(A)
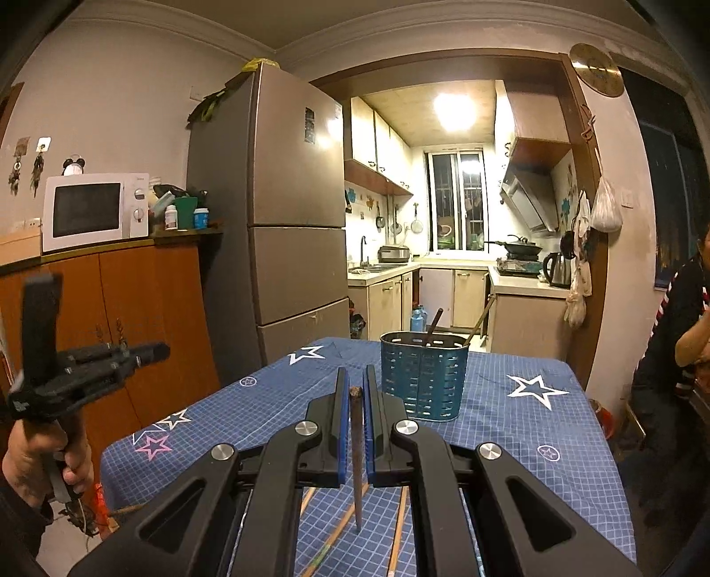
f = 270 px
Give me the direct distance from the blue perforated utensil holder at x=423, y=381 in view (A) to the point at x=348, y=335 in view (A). 39.0 inches
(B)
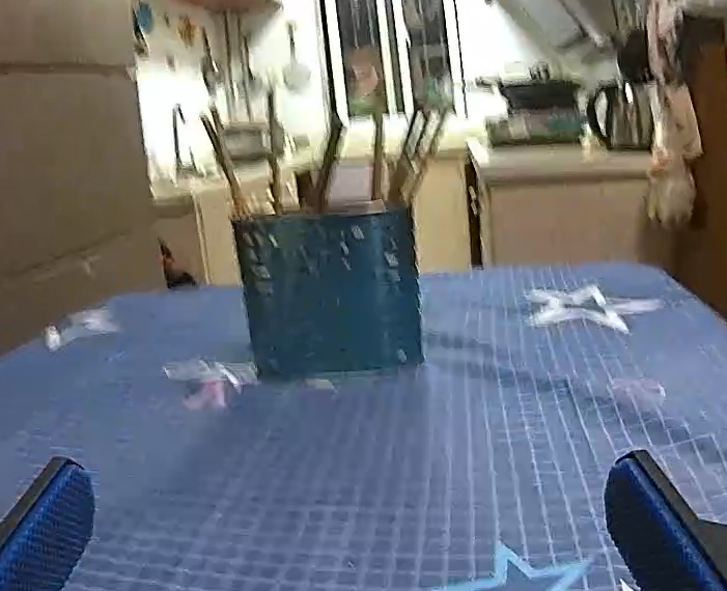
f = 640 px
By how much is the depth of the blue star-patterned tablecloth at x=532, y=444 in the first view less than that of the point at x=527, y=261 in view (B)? 53.0 inches
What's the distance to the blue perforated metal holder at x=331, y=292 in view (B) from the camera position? 20.0 inches
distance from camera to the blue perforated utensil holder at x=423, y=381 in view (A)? 16.7 inches
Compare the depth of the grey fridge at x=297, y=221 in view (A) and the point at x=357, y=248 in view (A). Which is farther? the point at x=357, y=248 in view (A)
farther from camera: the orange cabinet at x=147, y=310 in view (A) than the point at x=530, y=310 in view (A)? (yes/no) no
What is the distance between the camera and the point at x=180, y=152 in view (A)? 41.1 inches
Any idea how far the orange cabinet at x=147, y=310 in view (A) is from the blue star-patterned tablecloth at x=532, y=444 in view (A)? 43.1 inches
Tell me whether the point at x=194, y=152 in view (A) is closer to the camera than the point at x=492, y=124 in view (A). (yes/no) yes
